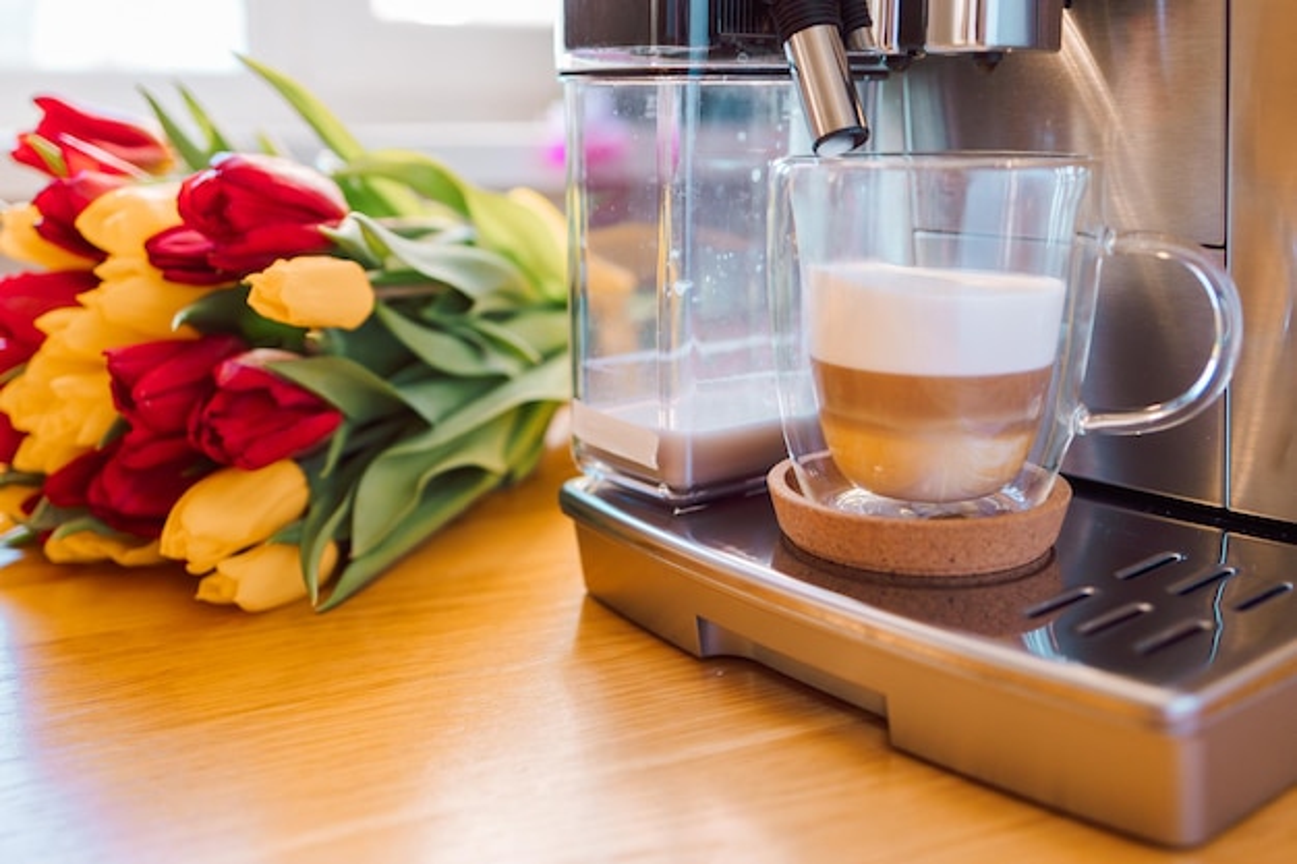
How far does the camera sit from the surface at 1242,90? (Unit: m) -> 0.636
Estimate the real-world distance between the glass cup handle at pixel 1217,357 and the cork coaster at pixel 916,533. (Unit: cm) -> 9.6
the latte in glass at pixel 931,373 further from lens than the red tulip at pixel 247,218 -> No.
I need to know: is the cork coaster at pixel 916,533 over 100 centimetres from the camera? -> No.
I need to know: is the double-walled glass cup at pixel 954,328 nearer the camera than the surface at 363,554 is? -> Yes.
